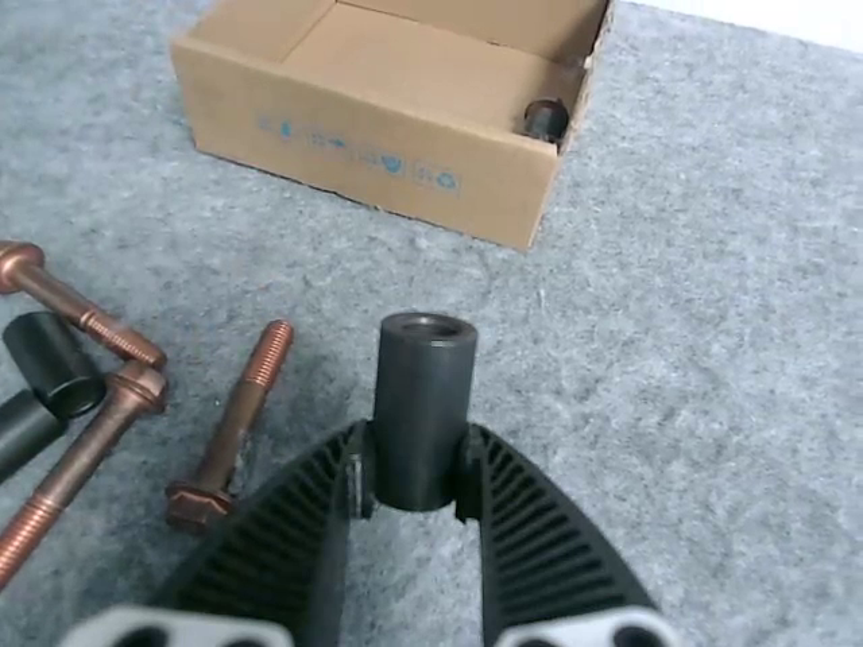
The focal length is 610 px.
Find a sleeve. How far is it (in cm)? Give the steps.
Location: (424, 383)
Edge pixels: (406, 509), (431, 313)
Span in the image = sqrt((431 - 406)^2 + (509 - 313)^2) = 198 px
True span: about 3.8 cm
Distance = focal length * true span / span in the image = 610 * 3.8 / 198 = 11.7 cm
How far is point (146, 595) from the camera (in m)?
0.16
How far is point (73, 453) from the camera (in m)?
0.18
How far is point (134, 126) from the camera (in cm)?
27.2
